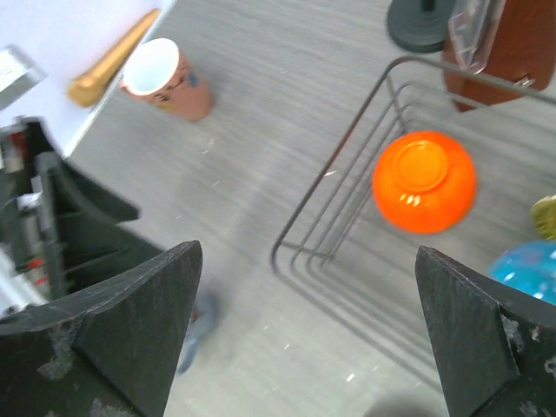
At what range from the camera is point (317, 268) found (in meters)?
0.450

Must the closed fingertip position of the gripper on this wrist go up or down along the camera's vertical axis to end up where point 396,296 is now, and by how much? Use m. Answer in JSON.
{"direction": "down", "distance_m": 0.081}

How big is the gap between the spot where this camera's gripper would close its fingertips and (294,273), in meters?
0.314

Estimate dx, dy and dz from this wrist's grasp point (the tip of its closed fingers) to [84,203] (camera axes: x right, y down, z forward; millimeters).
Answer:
(-139, -20, 112)

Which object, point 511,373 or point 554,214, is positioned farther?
point 554,214

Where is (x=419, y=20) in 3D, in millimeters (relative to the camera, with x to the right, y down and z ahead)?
(181, -242, 465)

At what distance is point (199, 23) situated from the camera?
0.640 m

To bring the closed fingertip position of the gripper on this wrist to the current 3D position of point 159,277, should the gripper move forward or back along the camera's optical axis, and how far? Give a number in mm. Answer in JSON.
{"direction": "back", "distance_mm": 34}

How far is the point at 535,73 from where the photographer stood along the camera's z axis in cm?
37.2

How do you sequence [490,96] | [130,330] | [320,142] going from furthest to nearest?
[320,142] → [490,96] → [130,330]

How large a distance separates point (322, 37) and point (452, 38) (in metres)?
0.198

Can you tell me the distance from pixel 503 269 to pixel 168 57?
1.481 ft

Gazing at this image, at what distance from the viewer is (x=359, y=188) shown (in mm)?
455

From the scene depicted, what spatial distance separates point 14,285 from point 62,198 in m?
0.485

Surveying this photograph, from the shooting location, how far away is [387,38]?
1.626 ft

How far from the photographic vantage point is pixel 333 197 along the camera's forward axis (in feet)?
1.527

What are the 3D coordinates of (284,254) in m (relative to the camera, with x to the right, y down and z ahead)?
(0.009, 0.058, 0.472)

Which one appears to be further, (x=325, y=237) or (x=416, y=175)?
(x=325, y=237)

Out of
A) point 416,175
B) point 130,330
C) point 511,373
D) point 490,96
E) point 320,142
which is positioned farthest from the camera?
point 320,142

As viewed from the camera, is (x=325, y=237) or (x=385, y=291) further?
(x=325, y=237)

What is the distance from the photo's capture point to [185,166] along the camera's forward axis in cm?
56.9

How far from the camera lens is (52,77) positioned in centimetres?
67.8

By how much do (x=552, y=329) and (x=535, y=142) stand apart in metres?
0.413

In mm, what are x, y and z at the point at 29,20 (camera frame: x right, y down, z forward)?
(-381, -290, 614)

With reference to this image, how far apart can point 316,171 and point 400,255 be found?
0.495 ft

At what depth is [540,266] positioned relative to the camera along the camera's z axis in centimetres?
22.6

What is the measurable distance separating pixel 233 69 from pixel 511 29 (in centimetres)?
38.7
